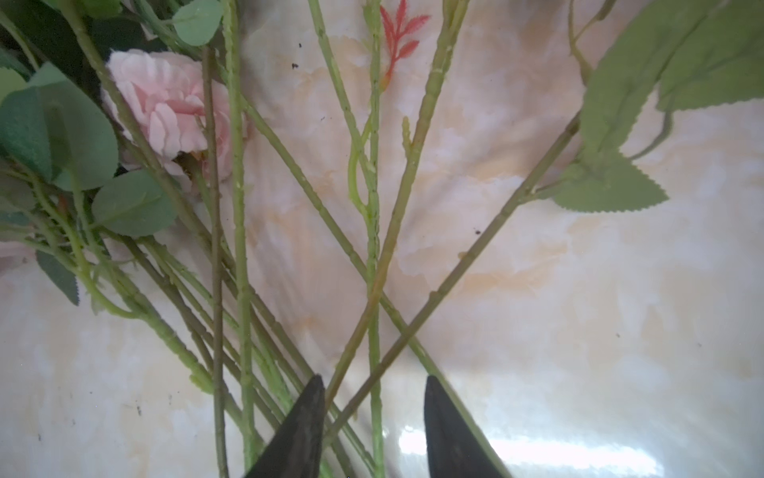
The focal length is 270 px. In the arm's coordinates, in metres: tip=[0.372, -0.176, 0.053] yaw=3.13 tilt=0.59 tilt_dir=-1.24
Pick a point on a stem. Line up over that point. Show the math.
Stem: at (515, 200)
Spot straight below the gripper: (387, 355)
Gap right in the image ≈ 0.063 m
Gap up in the image ≈ 0.071 m
Image right, in the arm's axes = (cos(yaw), sin(yaw)) = (cos(3.13), sin(3.13)) = (-1.000, 0.012)
Image up, in the arm's axes = (-sin(yaw), cos(yaw)) = (-0.012, -1.000)
Move = gap right × image right + gap up × image up = 0.063 × (-1.000, 0.012) + 0.071 × (-0.012, -1.000) = (-0.064, -0.070) m
Target = tip + move = (0.372, -0.176) + (-0.064, -0.070) = (0.308, -0.246) m
Length of the move = √((-0.064)² + (-0.070)²) = 0.095 m
Lined up already (within 0.02 m)? 0.095 ≥ 0.02, so no
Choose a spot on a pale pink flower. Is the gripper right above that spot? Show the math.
Pale pink flower: at (157, 80)
Spot straight below the gripper: (387, 355)
Gap right in the image ≈ -0.101 m
Gap up in the image ≈ 0.124 m
Image right, in the arm's axes = (cos(yaw), sin(yaw)) = (cos(3.13), sin(3.13)) = (-1.000, 0.012)
Image up, in the arm's axes = (-sin(yaw), cos(yaw)) = (-0.012, -1.000)
Move = gap right × image right + gap up × image up = -0.101 × (-1.000, 0.012) + 0.124 × (-0.012, -1.000) = (0.100, -0.125) m
Target = tip + move = (0.372, -0.176) + (0.100, -0.125) = (0.472, -0.301) m
Length of the move = √(0.100² + (-0.125)²) = 0.160 m
Lined up (within 0.02 m)? 0.160 ≥ 0.02, so no
